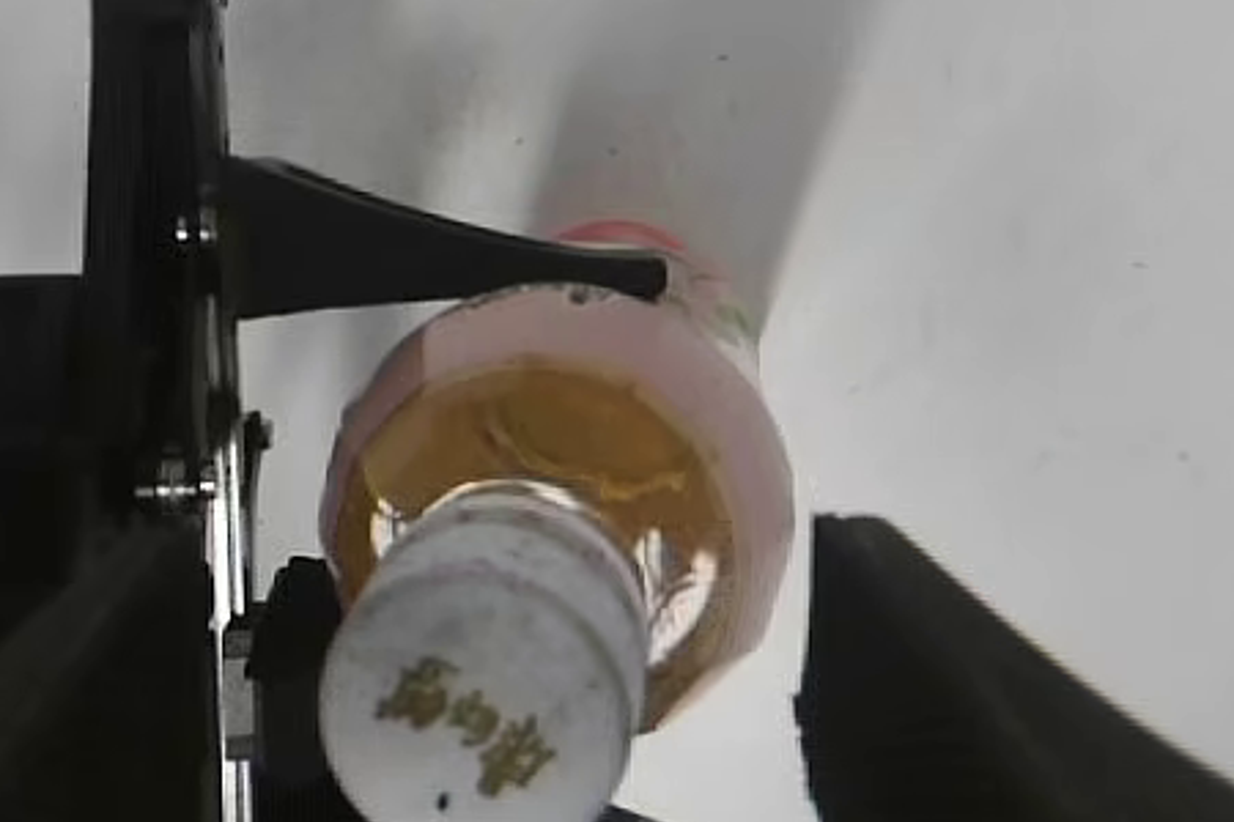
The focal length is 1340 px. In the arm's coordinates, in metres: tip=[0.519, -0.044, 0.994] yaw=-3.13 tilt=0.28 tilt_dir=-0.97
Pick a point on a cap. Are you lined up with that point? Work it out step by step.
Cap: pixel (481, 675)
Going straight down, the gripper lands at: (506, 621)
Gap right in the picture ≈ -0.002 m
Gap up in the picture ≈ -0.004 m
Picture right, in the arm's axes = (cos(yaw), sin(yaw)) = (cos(-3.13), sin(-3.13)) = (-1.000, -0.012)
Picture up, in the arm's axes = (-sin(yaw), cos(yaw)) = (0.012, -1.000)
Move = gap right · picture right + gap up · picture up = -0.002 · (-1.000, -0.012) + (-0.004) · (0.012, -1.000) = (0.002, 0.004) m
New position = tip + move = (0.519, -0.044) + (0.002, 0.004) = (0.521, -0.040) m
Distance to move = √(0.002² + 0.004²) = 0.004 m
Lined up (within 0.02 m)? 0.004 < 0.02, so yes
